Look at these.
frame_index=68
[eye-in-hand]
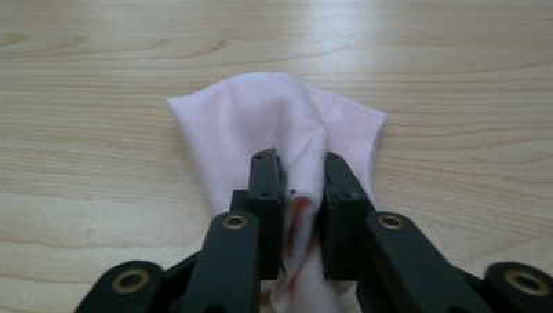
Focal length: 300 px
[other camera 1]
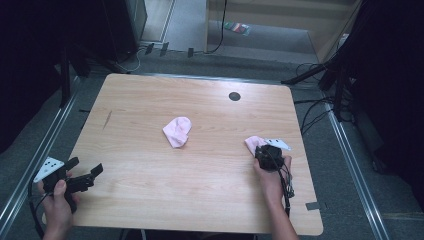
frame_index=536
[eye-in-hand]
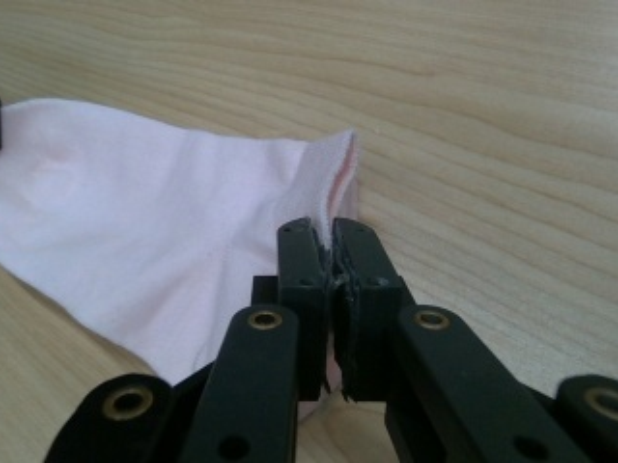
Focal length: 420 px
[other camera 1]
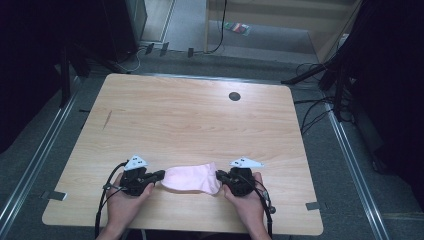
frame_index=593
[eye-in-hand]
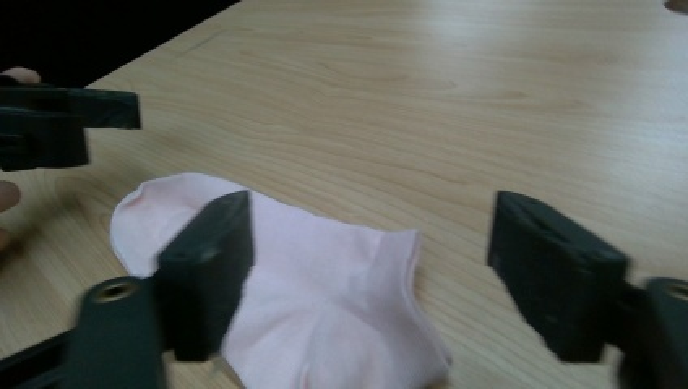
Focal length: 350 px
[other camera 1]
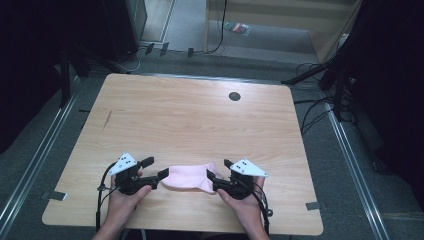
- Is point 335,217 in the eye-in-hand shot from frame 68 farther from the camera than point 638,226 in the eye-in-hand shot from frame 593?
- no
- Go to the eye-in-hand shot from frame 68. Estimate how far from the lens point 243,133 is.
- 10.4 centimetres
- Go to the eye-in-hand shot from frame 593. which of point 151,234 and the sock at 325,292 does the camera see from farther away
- point 151,234
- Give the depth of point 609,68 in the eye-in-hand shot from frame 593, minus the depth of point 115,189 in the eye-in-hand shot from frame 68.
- 12.1 centimetres
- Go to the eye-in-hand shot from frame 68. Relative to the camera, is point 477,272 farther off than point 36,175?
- no
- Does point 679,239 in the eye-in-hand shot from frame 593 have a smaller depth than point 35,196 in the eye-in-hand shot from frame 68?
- no
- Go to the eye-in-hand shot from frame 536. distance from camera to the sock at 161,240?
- 15.3 centimetres
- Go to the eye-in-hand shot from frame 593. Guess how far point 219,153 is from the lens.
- 27.0 centimetres
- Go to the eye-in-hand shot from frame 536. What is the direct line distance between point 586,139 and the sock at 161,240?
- 14.9 centimetres
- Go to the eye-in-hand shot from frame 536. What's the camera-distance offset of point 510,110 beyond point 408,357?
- 8.5 centimetres
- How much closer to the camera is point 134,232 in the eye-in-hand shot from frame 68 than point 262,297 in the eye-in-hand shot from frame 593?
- 5.6 centimetres
